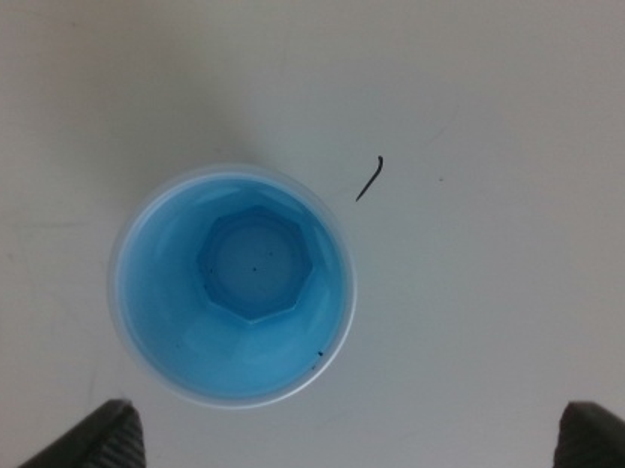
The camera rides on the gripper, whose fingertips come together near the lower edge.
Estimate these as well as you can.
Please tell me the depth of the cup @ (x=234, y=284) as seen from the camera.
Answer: 27.4 cm
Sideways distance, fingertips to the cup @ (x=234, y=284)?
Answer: 3.8 cm to the left
